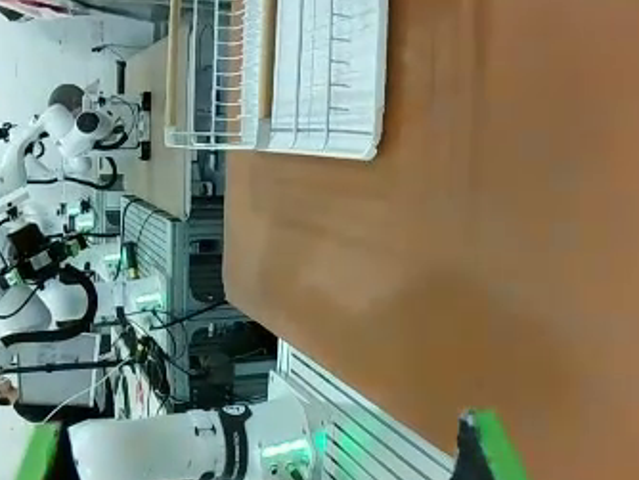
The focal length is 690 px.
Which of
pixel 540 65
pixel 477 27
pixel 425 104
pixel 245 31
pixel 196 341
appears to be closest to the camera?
pixel 540 65

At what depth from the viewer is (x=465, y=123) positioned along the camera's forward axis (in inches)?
23.96

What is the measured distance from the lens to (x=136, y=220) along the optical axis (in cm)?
282.3

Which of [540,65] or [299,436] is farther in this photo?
[299,436]

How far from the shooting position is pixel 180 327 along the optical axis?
7.625 ft

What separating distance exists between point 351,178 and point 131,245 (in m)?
2.270

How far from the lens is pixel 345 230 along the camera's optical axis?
0.828 meters

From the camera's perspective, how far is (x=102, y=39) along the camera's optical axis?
12.160 feet

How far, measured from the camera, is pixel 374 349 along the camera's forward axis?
76.7 cm

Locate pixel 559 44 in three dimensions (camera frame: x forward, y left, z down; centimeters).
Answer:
(49.6, -18.5, -15.0)

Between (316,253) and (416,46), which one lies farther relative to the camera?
(316,253)

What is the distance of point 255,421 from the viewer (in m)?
1.102

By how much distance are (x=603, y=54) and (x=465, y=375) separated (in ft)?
1.010

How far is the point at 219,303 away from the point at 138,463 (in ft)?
4.647

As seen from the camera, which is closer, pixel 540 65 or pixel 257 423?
pixel 540 65

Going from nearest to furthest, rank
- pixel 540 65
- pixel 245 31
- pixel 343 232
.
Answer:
1. pixel 540 65
2. pixel 343 232
3. pixel 245 31

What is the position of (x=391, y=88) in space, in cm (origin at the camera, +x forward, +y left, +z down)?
(72.6, -7.7, -16.1)

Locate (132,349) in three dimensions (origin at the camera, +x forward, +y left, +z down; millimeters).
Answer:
(2431, 676, 395)

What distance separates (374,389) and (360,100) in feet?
1.072

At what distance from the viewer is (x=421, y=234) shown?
2.225 ft

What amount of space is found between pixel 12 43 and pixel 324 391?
3207mm

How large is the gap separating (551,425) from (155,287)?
2031 mm

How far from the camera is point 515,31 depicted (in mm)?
542
